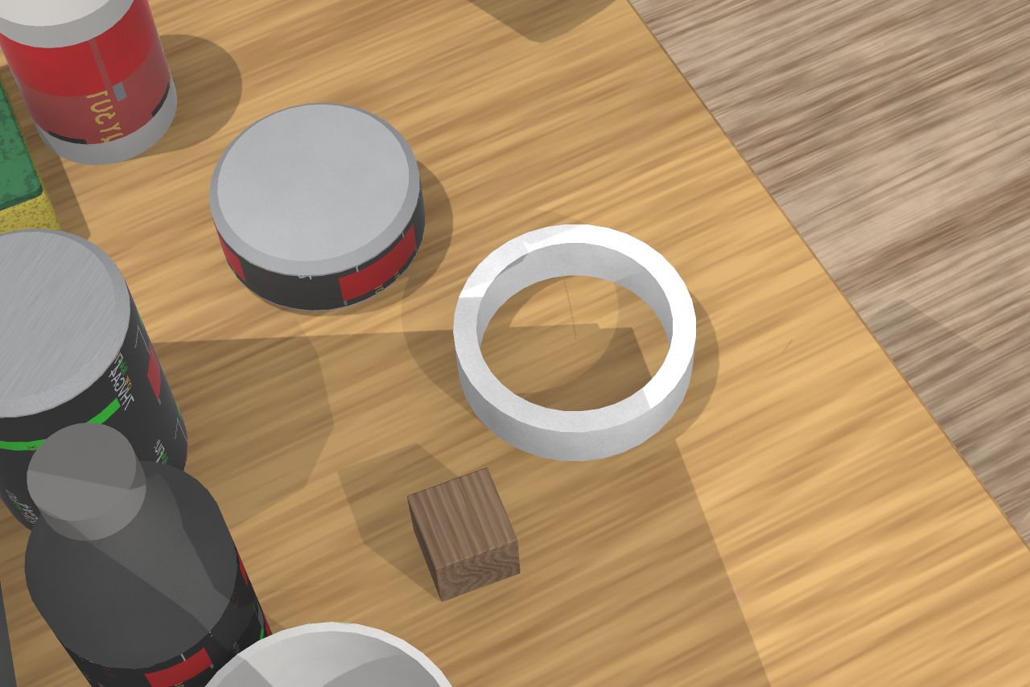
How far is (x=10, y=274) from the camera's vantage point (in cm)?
60.0

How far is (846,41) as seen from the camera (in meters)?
1.870

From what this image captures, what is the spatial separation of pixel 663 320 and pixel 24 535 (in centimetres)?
26.1

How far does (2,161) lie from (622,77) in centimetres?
26.4

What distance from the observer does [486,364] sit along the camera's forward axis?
2.214ft

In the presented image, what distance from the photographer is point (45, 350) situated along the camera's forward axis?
0.584m

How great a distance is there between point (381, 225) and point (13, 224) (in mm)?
152

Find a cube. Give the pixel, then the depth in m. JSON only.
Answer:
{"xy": [464, 534], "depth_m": 0.631}

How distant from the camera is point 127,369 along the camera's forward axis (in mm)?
599

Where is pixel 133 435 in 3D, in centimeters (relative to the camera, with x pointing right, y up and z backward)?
(-13.4, -3.2, -62.3)

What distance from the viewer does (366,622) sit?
25.55 inches

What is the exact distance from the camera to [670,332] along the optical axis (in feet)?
2.277

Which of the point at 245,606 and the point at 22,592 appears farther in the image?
the point at 22,592

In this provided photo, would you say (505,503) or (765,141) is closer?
(505,503)

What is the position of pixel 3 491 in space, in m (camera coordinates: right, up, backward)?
(-0.185, -0.054, -0.640)

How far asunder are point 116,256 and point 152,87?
2.87 inches

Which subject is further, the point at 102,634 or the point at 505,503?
the point at 505,503

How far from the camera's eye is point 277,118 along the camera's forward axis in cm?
72.4

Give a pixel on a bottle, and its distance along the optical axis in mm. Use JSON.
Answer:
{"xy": [134, 565], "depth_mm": 501}
